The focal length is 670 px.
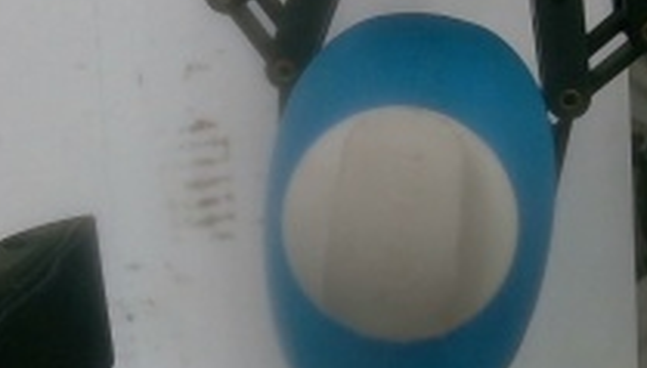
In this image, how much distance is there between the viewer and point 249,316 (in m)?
0.40

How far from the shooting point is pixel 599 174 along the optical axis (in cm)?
36.0

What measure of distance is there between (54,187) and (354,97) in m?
0.35

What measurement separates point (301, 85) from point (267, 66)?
0.05 meters

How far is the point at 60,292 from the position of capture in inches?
3.24

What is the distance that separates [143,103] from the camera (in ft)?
1.33

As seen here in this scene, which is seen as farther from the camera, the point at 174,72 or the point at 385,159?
the point at 174,72

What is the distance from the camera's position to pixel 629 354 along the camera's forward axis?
0.36 m

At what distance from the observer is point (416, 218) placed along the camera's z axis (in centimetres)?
8.1

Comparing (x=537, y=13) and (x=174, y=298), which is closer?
(x=537, y=13)

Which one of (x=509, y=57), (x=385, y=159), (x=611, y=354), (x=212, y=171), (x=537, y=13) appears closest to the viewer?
(x=385, y=159)

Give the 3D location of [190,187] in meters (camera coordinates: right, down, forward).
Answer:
(-0.079, 0.002, 0.401)

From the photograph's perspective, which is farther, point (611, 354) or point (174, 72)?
point (174, 72)

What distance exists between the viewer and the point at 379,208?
0.08 m

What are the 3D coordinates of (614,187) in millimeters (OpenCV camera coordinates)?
(157, 2, 359)

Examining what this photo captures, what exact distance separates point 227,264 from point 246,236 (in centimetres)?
2.0

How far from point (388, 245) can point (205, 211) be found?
1.071ft

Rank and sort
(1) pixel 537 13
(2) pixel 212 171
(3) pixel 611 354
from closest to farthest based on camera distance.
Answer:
(1) pixel 537 13
(3) pixel 611 354
(2) pixel 212 171

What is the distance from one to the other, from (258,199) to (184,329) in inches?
3.60

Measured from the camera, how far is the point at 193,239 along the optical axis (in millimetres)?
401

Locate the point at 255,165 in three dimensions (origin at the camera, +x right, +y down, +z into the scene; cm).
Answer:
(-3.9, -1.0, 39.4)

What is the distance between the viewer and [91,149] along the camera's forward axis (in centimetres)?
41.3

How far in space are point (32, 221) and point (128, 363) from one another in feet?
0.35
